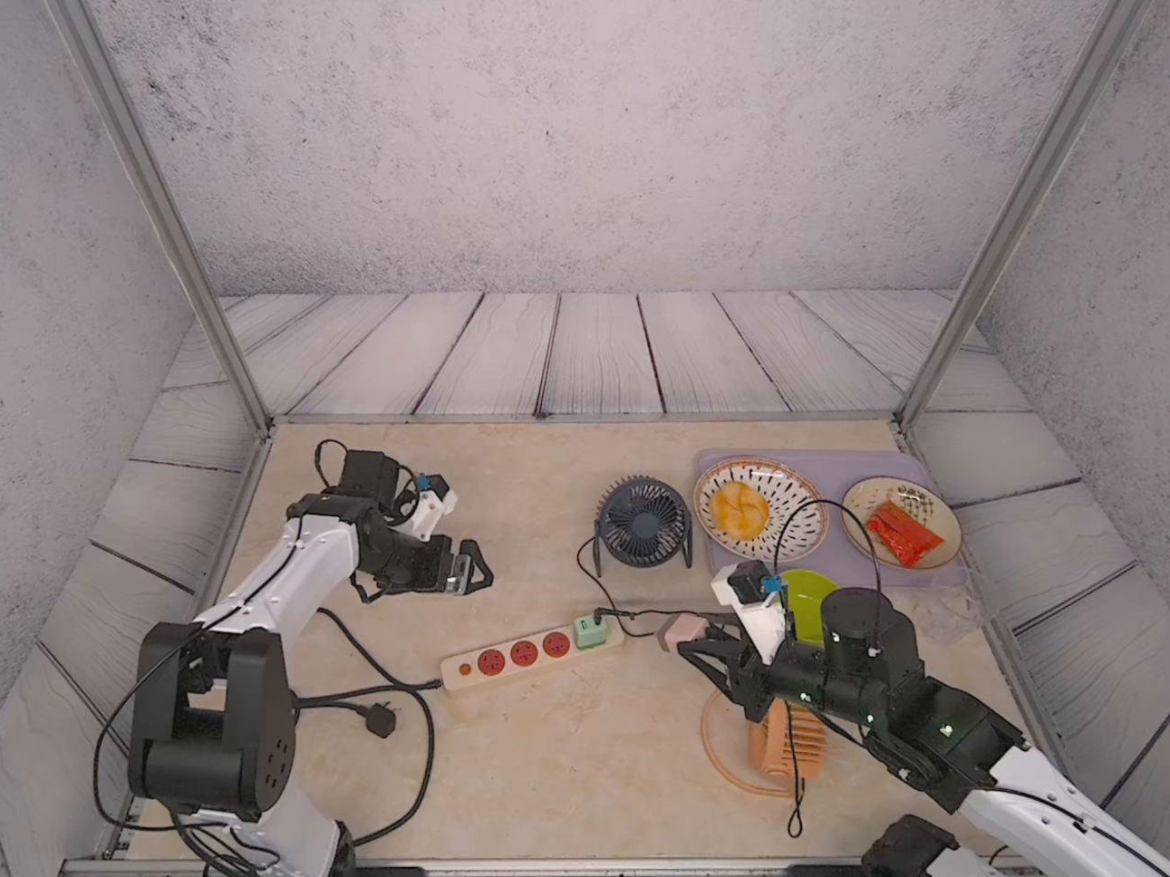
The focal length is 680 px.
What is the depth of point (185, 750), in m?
0.465
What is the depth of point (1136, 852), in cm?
46.0
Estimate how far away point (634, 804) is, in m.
0.817
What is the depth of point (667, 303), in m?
1.089
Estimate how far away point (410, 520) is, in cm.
81.5
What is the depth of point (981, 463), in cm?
108.6
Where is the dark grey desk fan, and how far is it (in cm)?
(651, 503), 97.0 cm
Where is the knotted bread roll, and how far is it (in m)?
(739, 511), 1.049 m
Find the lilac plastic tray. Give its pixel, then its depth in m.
(837, 472), 1.120 m
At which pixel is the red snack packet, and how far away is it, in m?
(890, 526), 1.045 m
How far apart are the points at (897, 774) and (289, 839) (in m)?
0.501
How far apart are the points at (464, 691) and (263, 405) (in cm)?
67.6
